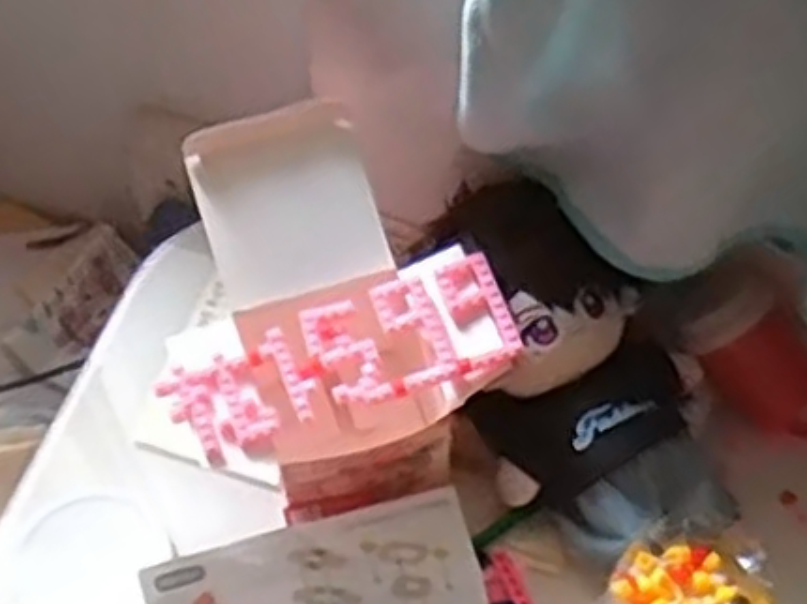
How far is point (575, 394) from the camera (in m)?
0.577
